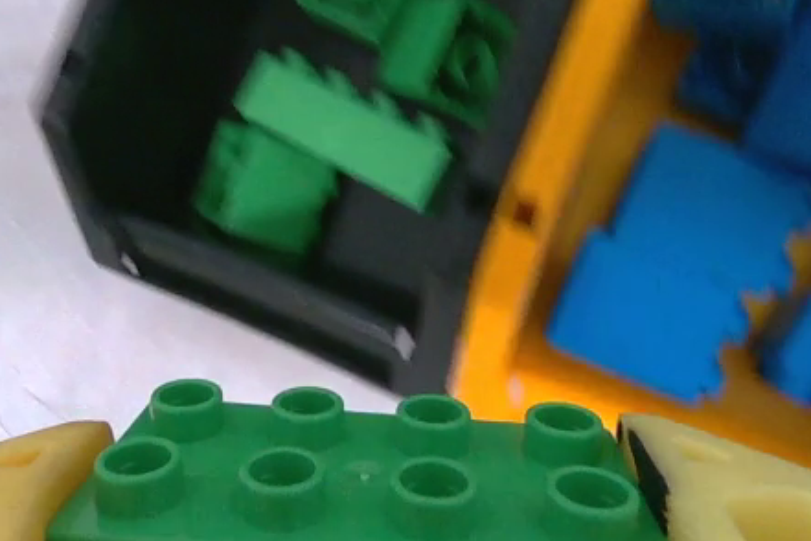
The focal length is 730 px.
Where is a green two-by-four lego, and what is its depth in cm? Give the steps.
Position in the image: (377, 510)
Opposite edges: (67, 505), (644, 505)
Apparent span = 644 - 67 = 577 px
Actual span ≈ 5.7 cm
Depth = focal length · actual span / apparent span = 730 · 5.7 / 577 = 7.2 cm
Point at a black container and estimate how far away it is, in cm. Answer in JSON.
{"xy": [111, 96], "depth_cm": 19.9}
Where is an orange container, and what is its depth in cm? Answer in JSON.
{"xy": [572, 151], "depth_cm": 14.8}
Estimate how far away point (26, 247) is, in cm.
27.7
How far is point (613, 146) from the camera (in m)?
0.21
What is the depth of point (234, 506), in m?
0.07
